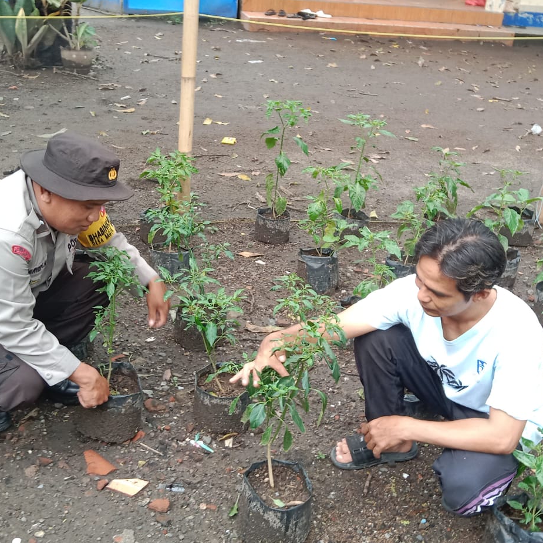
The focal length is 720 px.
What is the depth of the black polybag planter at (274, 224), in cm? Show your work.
Edges: (268, 207), (268, 244)
Actual size ≈ 24.3 cm
Size in the image = 244 − 207 = 37 px
Distance from the camera = focal length × actual size / size in the image = 720 × 24.3 / 37 = 472.9 cm
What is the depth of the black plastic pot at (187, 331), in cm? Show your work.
Edges: (175, 315), (204, 351)
Actual size ≈ 23.9 cm
Size in the image = √((204 − 175)² + (351 − 315)²) = 46 px
Distance from the camera = focal length × actual size / size in the image = 720 × 23.9 / 46 = 374.1 cm
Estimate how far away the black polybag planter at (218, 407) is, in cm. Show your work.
Edges: (210, 365), (210, 432)
Actual size ≈ 28.9 cm
Size in the image = 432 − 365 = 67 px
Distance from the camera = focal length × actual size / size in the image = 720 × 28.9 / 67 = 310.6 cm
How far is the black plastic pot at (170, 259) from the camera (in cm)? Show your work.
Edges: (150, 259), (189, 262)
Actual size ≈ 22.6 cm
Size in the image = √((189 − 150)² + (262 − 259)²) = 39 px
Distance from the camera = focal length × actual size / size in the image = 720 × 22.6 / 39 = 417.2 cm
